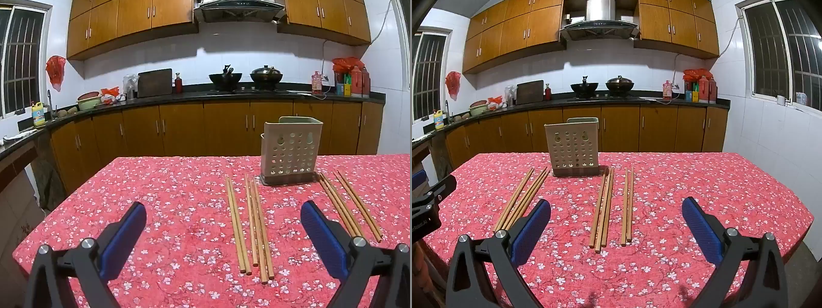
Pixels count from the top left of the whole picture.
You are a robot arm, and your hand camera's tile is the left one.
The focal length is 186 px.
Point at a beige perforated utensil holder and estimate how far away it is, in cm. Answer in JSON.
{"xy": [290, 148], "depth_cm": 38.7}
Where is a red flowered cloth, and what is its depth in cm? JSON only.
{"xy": [164, 184], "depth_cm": 43.2}
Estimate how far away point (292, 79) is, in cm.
195.0
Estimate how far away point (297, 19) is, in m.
1.392
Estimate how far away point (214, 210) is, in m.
0.337
